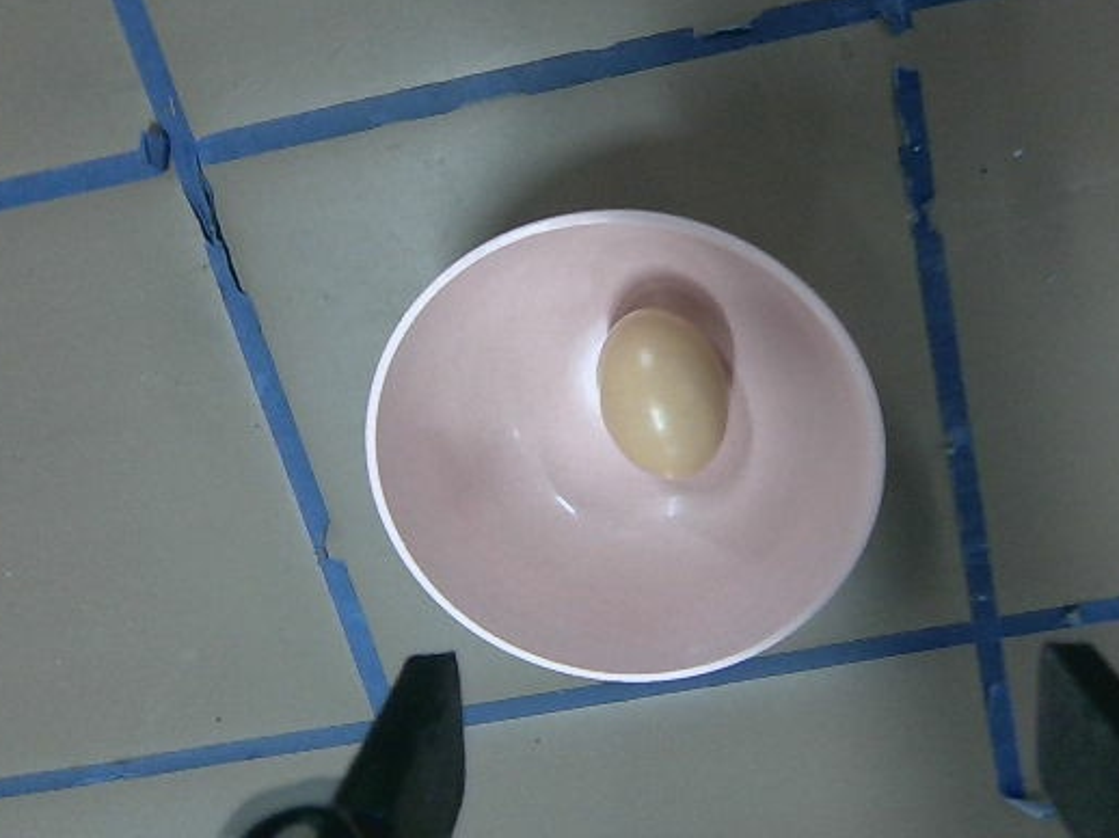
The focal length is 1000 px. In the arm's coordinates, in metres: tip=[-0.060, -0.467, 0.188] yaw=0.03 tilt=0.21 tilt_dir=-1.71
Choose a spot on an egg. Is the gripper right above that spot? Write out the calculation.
Egg: pixel (662, 374)
Spot straight below the gripper: (721, 327)
Offset right in the image ≈ -0.019 m
Offset up in the image ≈ -0.007 m
Image right, in the arm's axes = (cos(yaw), sin(yaw)) = (cos(0.03), sin(0.03)) = (1.000, 0.030)
Image up, in the arm's axes = (-sin(yaw), cos(yaw)) = (-0.030, 1.000)
Move = offset right · image right + offset up · image up = -0.019 · (1.000, 0.030) + (-0.007) · (-0.030, 1.000) = (-0.019, -0.008) m
New position = tip + move = (-0.060, -0.467) + (-0.019, -0.008) = (-0.079, -0.475) m
Distance to move = √((-0.019)² + (-0.008)²) = 0.021 m
Lined up (within 0.02 m)? 0.021 ≥ 0.02, so no
